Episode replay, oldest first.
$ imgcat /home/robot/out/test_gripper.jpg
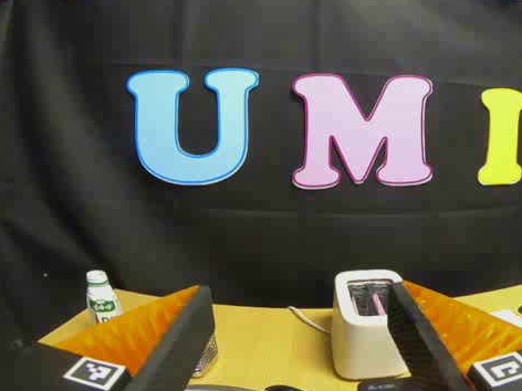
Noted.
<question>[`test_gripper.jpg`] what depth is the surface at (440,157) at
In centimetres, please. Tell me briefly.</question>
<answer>Approximately 80.9 cm.</answer>
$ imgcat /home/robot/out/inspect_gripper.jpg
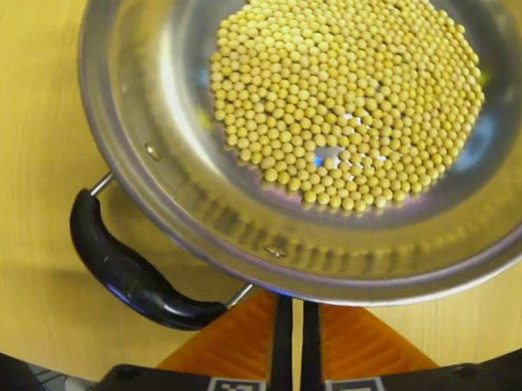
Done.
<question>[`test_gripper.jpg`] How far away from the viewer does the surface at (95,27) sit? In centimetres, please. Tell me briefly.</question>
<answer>79.6 cm, roughly.</answer>
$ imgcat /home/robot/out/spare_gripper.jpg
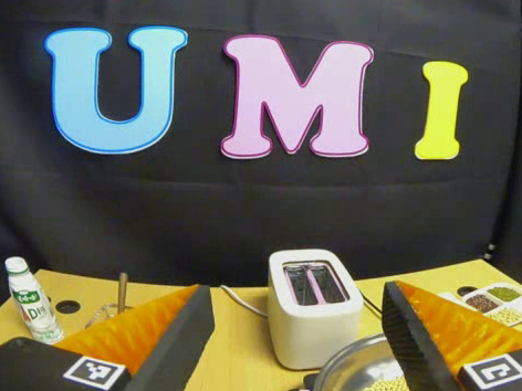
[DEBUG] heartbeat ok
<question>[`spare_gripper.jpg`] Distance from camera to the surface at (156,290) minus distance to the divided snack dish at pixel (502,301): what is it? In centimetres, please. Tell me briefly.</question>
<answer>18.3 cm more distance.</answer>
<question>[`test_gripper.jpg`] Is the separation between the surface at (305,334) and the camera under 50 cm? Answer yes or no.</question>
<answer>no</answer>
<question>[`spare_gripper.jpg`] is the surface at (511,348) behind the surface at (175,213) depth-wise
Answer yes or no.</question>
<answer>no</answer>
